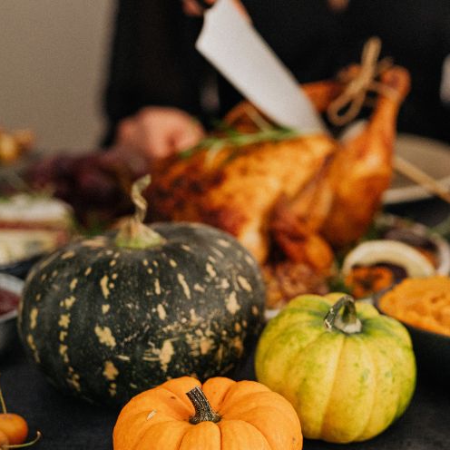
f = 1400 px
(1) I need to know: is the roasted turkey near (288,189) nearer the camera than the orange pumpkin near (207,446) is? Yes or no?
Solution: No.
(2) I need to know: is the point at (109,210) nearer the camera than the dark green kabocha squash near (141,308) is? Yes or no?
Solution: No.
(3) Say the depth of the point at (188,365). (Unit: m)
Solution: I'd estimate 0.930 metres.
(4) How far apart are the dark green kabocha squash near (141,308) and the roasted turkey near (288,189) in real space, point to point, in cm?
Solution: 27.8 centimetres
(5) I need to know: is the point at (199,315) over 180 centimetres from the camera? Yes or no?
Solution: No.
